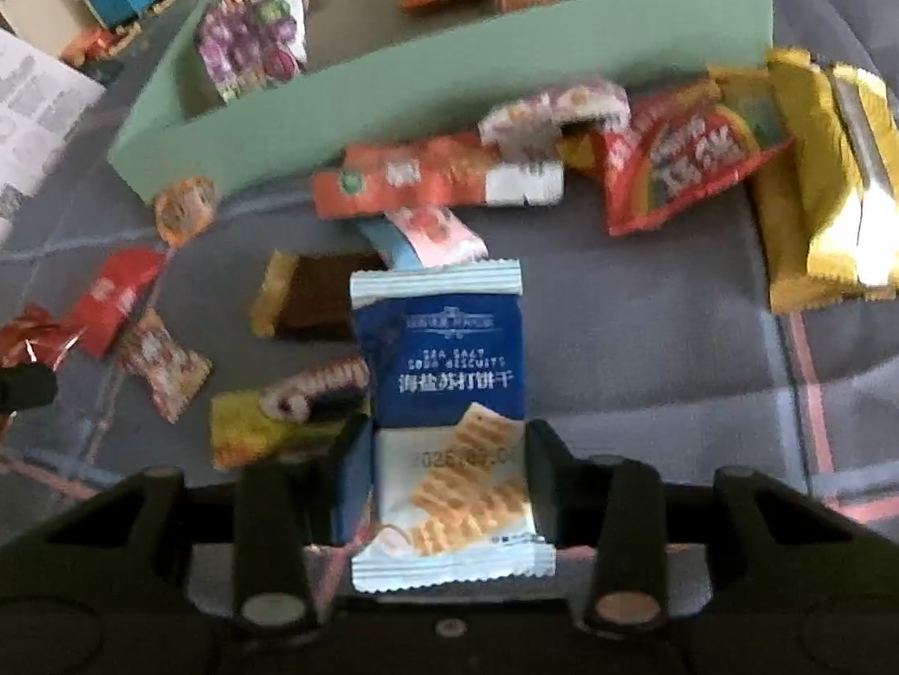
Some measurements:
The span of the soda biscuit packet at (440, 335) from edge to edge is 42 mm.
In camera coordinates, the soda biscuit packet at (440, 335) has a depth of 158 mm.
